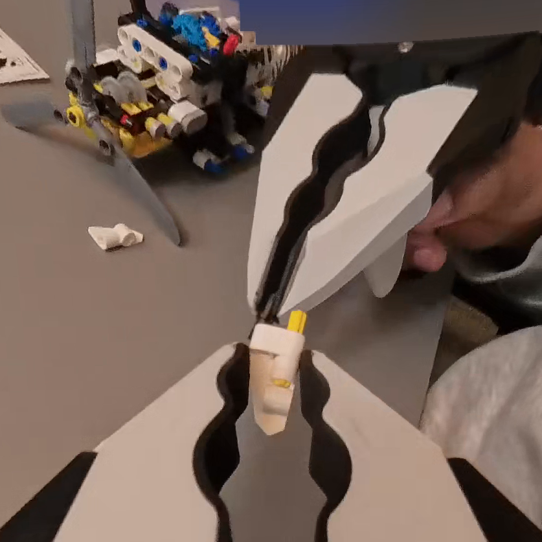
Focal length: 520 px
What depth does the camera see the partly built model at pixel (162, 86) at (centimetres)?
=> approx. 28.1 cm
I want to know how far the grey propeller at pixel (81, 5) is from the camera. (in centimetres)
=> approx. 23.2 cm
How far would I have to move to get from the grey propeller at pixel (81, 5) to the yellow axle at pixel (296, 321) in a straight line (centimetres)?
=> approx. 15.7 cm
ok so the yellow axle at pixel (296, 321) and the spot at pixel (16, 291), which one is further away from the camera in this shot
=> the spot at pixel (16, 291)
